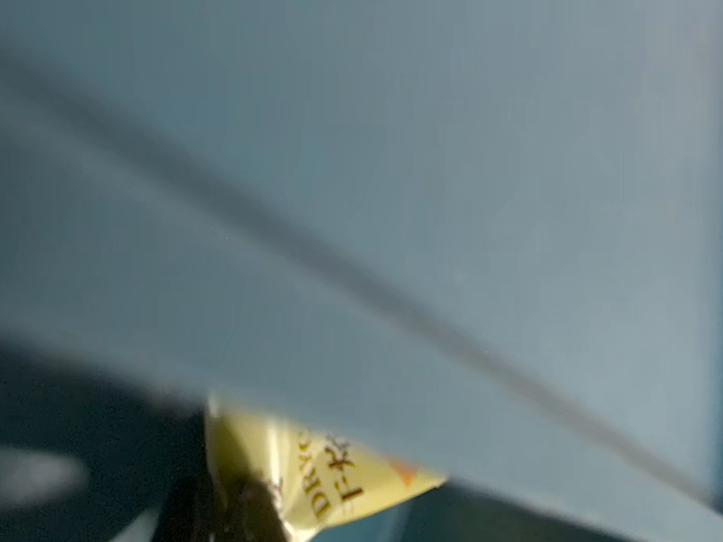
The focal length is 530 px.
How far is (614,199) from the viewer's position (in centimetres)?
8.5

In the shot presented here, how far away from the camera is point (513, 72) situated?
0.07m

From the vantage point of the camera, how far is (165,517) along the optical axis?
8.3 cm

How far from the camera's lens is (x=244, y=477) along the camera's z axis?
3.40 inches

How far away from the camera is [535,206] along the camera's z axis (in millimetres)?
69

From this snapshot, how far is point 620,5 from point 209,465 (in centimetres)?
9.0

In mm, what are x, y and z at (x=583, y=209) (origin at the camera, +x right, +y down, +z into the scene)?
(27, -8, 78)

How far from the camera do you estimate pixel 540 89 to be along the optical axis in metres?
0.07

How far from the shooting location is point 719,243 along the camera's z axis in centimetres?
11.0

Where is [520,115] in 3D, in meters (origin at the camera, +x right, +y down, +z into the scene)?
(0.017, -0.017, 0.066)

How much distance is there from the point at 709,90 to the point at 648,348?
49mm

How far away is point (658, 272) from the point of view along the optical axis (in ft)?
0.31

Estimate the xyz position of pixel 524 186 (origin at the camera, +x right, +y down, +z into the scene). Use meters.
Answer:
(0.017, -0.009, 0.067)

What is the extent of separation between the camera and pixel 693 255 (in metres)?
0.10
